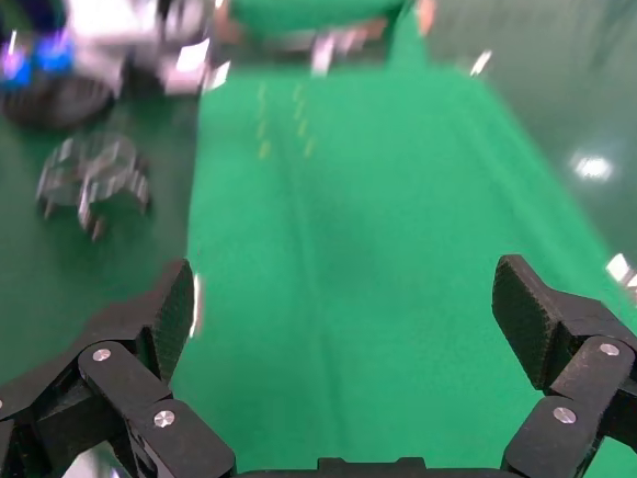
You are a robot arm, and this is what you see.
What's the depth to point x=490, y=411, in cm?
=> 47.7 cm
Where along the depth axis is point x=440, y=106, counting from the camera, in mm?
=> 862 mm
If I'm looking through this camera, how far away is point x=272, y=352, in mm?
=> 533 mm
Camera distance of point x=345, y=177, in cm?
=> 74.0 cm
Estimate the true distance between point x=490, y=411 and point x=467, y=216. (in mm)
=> 281 mm
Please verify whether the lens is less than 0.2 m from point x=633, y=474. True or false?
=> false
